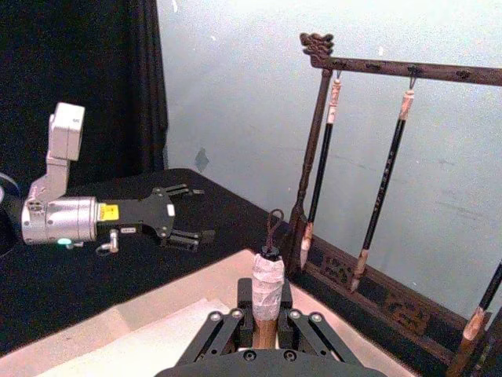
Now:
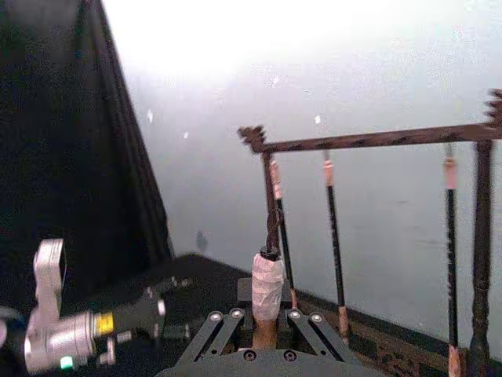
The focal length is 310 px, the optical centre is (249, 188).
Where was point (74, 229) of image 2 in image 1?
hidden
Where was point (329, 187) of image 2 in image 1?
[403, 121]
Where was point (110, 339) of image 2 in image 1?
[113, 230]
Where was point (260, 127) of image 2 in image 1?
[330, 37]
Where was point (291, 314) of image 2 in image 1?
on the gripper
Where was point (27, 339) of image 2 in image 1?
[26, 207]
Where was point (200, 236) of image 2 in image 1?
[201, 154]
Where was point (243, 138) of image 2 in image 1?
[303, 47]
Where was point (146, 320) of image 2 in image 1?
[153, 219]
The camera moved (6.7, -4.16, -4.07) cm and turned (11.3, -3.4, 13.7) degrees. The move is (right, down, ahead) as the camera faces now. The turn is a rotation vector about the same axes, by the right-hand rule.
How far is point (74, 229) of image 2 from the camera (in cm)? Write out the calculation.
Same point in image 1: hidden, so can't triangulate
Depth ≈ 93.2 cm
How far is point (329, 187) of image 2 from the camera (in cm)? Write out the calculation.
Same point in image 1: (403, 121)
Lens distortion: small
Corrected for the turn = (403, 121) rotated by (-11.3, 3.4, -13.7) degrees = (408, 145)
Parallax in x = 408 − 329 = 79 px
Pixels from centre = 408 − 249 = 159 px
Depth = (focal length × move right − pixels from centre × move ahead) ÷ parallax = (310 × 6.7 − 159 × (-4.07)) ÷ 79 = (2077 − (-647.13)) ÷ 79 = 2724.13 ÷ 79 = 34.5 cm
